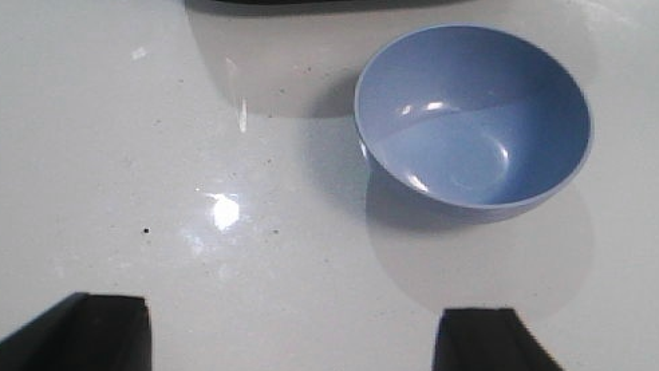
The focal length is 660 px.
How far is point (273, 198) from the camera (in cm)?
40.7
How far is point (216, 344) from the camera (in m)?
0.36
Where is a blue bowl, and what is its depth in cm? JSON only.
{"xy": [469, 114], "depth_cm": 43.1}
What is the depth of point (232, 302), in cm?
37.0
